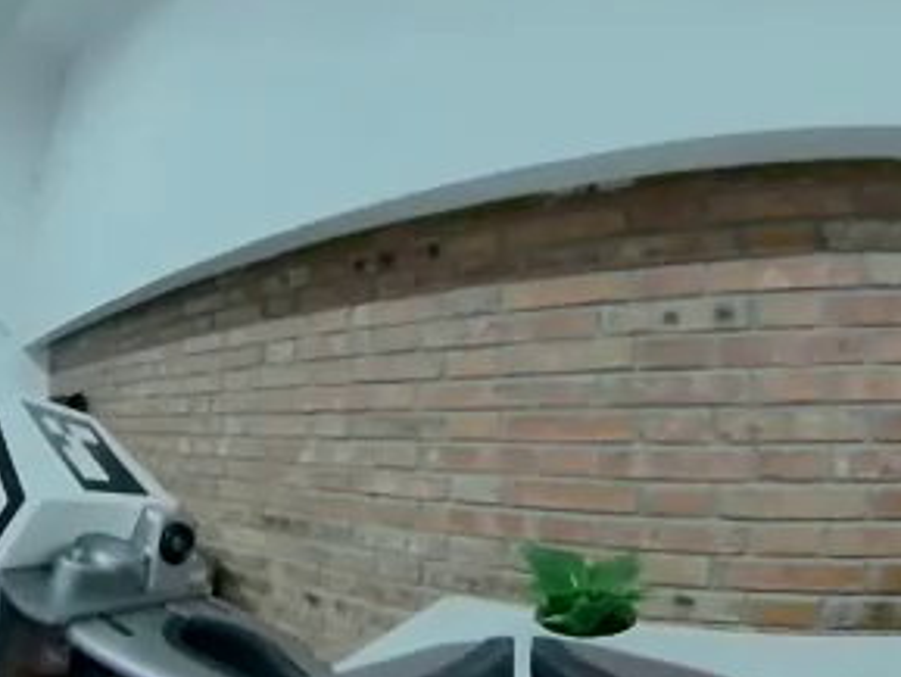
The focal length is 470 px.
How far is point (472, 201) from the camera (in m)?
0.813
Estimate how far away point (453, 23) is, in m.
0.735
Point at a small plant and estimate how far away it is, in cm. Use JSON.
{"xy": [581, 597], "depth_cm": 43.1}
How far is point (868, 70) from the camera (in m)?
0.491
